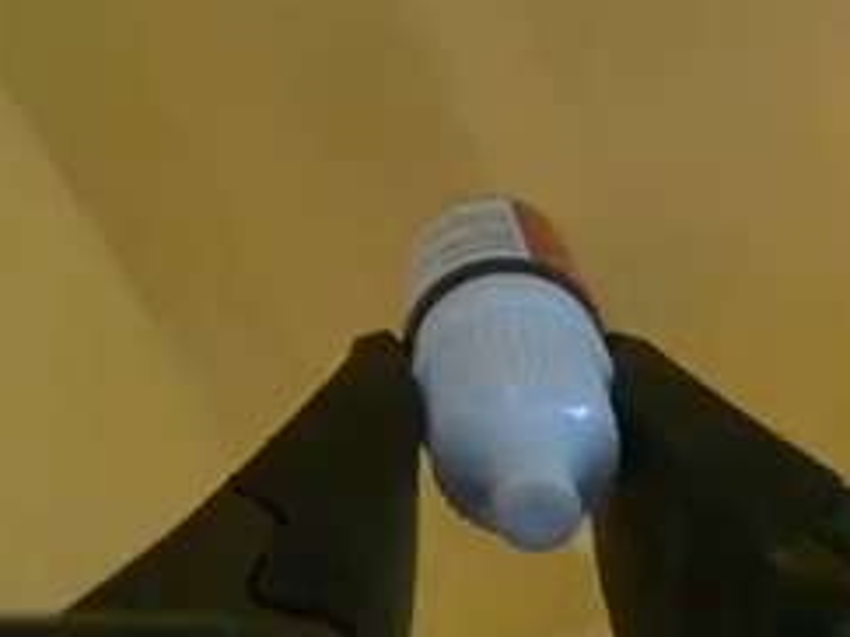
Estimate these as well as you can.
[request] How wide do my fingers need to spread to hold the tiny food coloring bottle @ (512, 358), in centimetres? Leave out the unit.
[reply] 1.6
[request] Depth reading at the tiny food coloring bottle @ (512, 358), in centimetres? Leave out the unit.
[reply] 9.1
